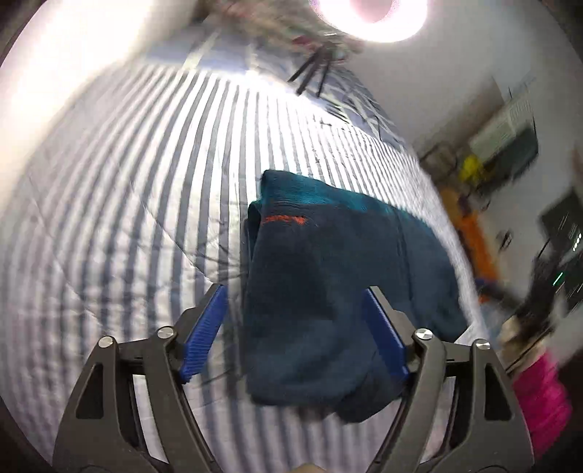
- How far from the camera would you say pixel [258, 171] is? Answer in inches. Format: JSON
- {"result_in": 11.8}
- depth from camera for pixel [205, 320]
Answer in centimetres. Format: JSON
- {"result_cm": 8.3}
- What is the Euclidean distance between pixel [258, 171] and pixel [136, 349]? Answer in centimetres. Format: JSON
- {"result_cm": 27.1}
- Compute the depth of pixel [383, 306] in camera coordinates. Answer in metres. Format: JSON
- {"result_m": 0.090}
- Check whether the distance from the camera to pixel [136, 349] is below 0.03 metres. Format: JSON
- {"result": false}
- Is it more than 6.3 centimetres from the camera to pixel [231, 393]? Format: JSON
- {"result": true}
